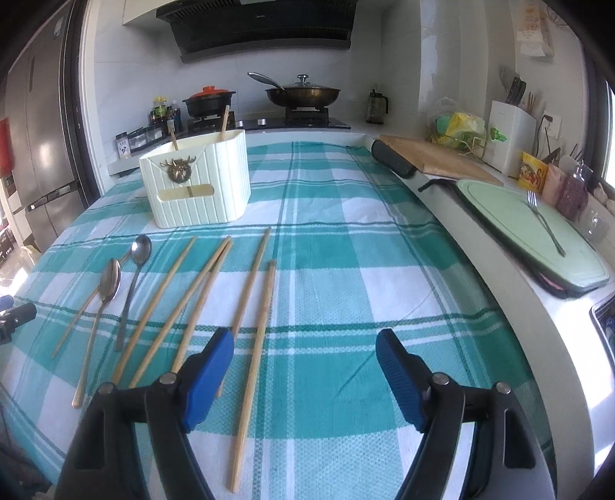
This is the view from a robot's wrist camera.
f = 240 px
Estimate the true distance between pixel (496, 298) and pixel (235, 114). -> about 138.6 centimetres
Depth to pixel (132, 127), please. -> about 76.7 centimetres
Is the camera more than 20 centimetres away from pixel (414, 257)? (Y/N) -> Y
Find the distance between pixel (348, 214) and the camera. -> about 35.5 centimetres
Is pixel (496, 298) nearer the camera than pixel (349, 119) is? (Y/N) -> Y
